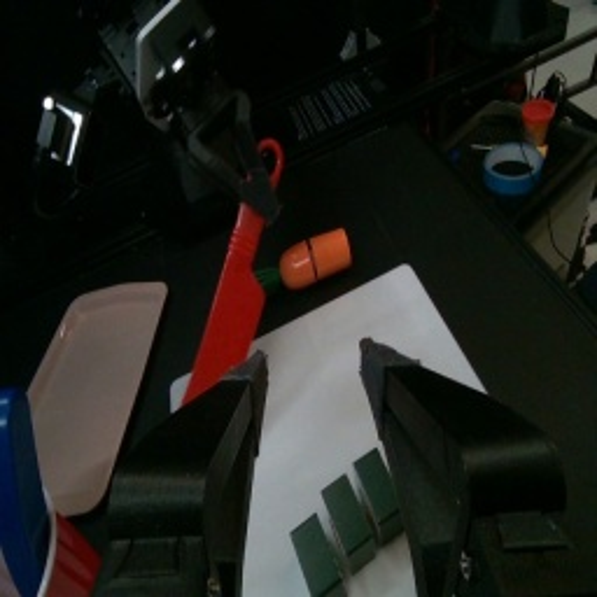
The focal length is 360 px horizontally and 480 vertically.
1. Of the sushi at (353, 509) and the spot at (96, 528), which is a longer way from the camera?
spot at (96, 528)
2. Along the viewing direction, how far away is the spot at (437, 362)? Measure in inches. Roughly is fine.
12
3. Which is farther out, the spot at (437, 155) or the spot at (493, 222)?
spot at (437, 155)
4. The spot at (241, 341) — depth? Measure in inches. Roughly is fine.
11
